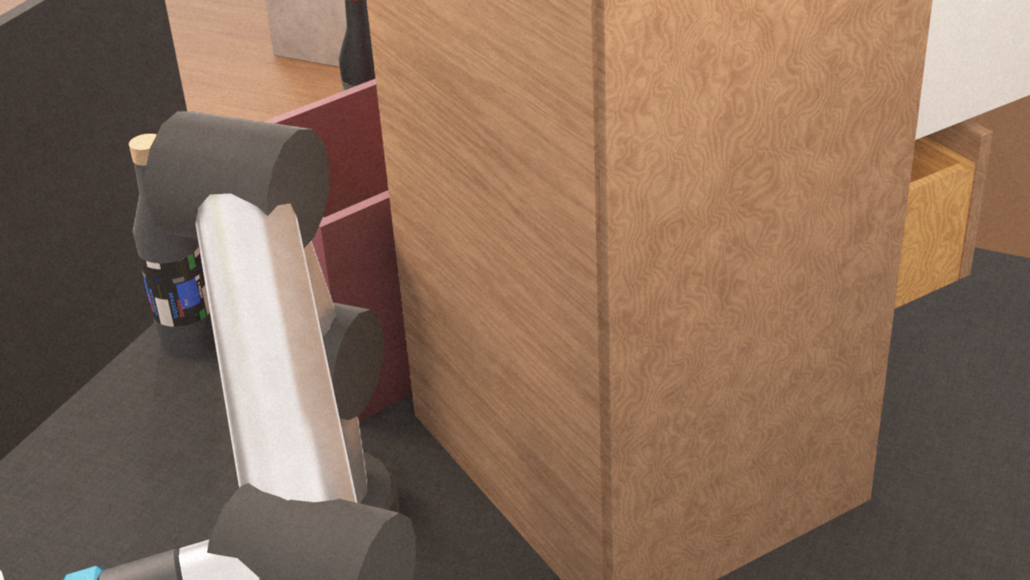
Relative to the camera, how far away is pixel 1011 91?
110.9cm

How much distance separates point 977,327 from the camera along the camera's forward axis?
55.94 inches

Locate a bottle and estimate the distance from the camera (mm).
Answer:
(171, 275), 1387 mm

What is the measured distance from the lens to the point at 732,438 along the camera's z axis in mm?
1085

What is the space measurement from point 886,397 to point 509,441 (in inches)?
15.38

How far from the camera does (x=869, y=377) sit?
3.752ft

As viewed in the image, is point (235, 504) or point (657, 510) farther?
point (657, 510)

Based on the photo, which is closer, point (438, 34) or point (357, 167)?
point (438, 34)

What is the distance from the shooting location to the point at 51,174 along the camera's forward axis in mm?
1746

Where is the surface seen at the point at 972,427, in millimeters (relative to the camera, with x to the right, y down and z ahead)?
(414, 124, 1301)

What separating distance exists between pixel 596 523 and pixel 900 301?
0.314 m

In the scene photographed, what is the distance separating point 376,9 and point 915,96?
40.7cm

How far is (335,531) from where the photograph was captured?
81.4 centimetres

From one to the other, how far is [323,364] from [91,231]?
1.024 metres

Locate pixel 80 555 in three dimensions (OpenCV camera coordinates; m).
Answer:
(-0.369, 0.225, 1.223)

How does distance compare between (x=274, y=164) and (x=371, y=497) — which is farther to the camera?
(x=371, y=497)

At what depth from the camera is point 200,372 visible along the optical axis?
142.4 centimetres

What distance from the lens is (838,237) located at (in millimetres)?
1038
